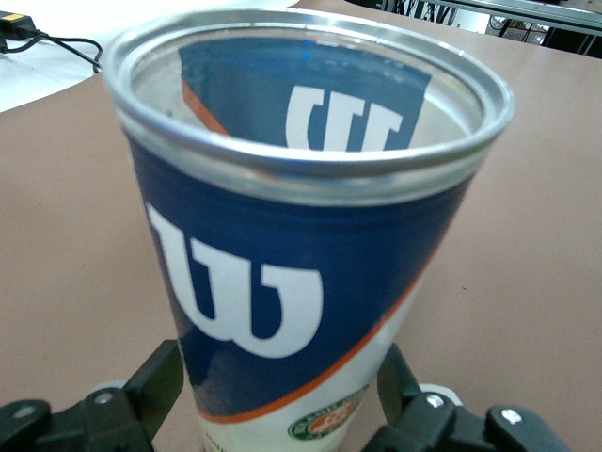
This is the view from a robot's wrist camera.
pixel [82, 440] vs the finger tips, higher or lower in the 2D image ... Lower.
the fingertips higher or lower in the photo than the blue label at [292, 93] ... Lower.
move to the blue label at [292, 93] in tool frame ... Right: 6 millimetres / up: 116 millimetres / back: 15 millimetres.
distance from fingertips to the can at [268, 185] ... 116 millimetres.
